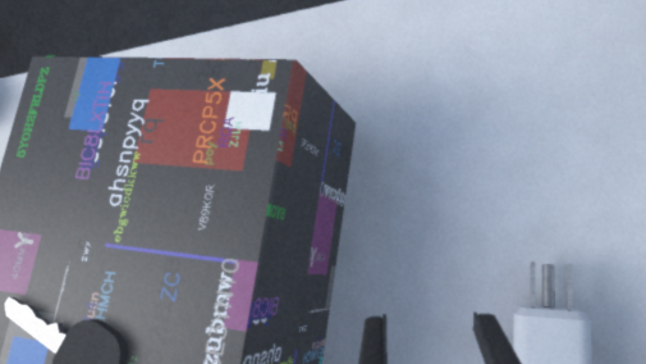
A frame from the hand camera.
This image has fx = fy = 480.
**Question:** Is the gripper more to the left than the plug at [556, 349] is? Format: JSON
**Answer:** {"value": true}

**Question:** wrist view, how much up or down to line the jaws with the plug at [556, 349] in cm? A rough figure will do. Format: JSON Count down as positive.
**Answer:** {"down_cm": 4}

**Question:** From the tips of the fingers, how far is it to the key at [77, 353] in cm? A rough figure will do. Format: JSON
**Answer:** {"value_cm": 12}

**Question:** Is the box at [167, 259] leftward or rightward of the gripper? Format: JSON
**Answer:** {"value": "left"}

